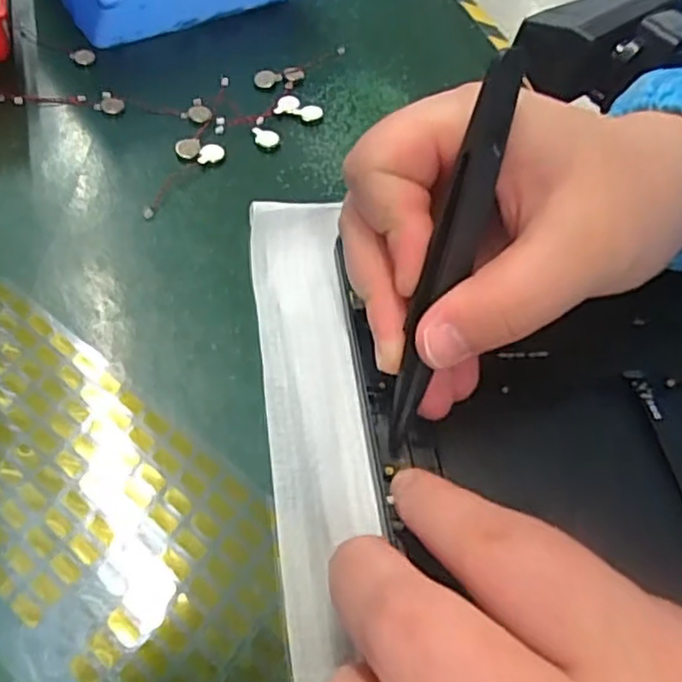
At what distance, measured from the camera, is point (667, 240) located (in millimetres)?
195

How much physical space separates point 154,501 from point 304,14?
254mm

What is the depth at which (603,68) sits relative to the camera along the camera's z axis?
0.247 metres

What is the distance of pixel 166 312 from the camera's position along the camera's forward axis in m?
0.219

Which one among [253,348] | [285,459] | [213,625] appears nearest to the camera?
[213,625]

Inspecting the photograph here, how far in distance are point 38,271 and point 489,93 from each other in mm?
154

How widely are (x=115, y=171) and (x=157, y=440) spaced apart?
111 millimetres

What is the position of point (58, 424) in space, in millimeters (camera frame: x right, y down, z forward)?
(-83, 23, 195)

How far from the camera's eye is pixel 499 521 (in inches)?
6.53

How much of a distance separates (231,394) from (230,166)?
0.326 feet

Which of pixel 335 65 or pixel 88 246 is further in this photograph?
pixel 335 65

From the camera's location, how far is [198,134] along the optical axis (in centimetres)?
26.6

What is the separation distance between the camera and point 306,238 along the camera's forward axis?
244 mm

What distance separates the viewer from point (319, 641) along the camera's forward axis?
6.95 inches

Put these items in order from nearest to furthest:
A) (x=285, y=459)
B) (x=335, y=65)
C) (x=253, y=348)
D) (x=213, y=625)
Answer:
(x=213, y=625) < (x=285, y=459) < (x=253, y=348) < (x=335, y=65)

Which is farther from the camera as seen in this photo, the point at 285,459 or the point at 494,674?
the point at 285,459

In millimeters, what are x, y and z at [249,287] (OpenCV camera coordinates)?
(-32, -20, 232)

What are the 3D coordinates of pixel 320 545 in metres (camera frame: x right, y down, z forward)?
(-0.007, 0.051, 0.191)

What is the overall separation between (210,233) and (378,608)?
14.3cm

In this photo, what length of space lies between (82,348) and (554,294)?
0.454ft

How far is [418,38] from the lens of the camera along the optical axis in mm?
331

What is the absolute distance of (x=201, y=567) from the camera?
184mm

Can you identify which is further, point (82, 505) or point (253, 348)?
point (253, 348)
